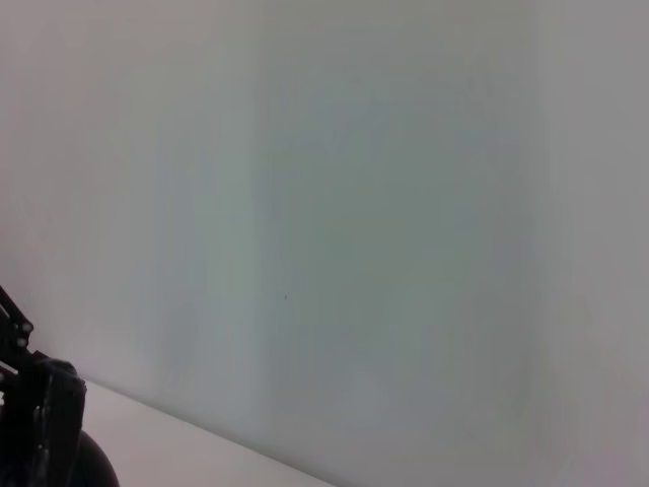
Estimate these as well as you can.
Prompt: Straight-line distance, point (606, 401) to point (314, 167)? Report lengths in meters. Reply in plain English.
Response: roughly 0.257 metres

Prompt: How much more depth does point (62, 320) have than point (606, 401)? Report lengths in meters. Reply in plain English.
Response: Just about 0.400 metres.

Prompt: the depth at point (105, 120)? Report lengths in meters. Reply in plain English.
Response: Roughly 0.645 metres.

Prompt: So how far away from us is point (435, 28) in this picture? Report lengths in meters. Reply in plain English.
Response: That's 0.397 metres.

Prompt: Find the distance between point (62, 320) and point (105, 120). Report lengths in meters. Reply in plain English.
Response: Close to 0.271 metres.

Prompt: How far does point (314, 167) lie from the point of view of this shot? Report lengths in meters. Reply in plain English.
Response: It's 0.477 metres away.

Prompt: Point (300, 390) nearer to the lens than point (516, 159)? Reply YES or NO.
Response: NO

Prompt: What's the distance between point (300, 390) and point (435, 28)? Report lengths in meters. Reply in plain English.
Response: That's roughly 0.305 metres.

